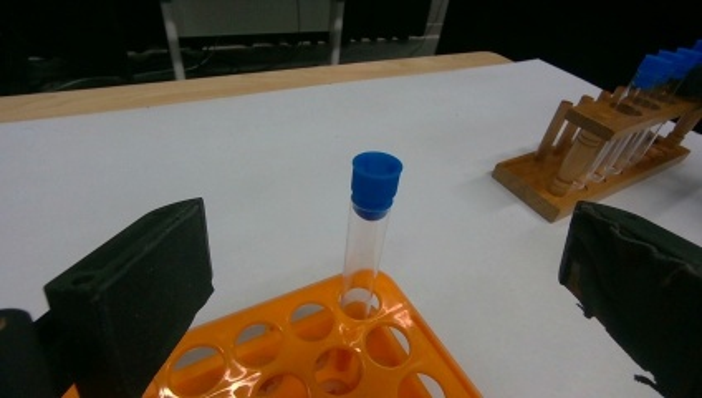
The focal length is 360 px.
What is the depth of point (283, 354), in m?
0.135
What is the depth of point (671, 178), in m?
0.367
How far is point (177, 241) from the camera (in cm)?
7.4
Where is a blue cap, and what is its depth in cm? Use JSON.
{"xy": [376, 165], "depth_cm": 12.0}
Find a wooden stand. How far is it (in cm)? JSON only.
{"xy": [545, 174], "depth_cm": 31.4}
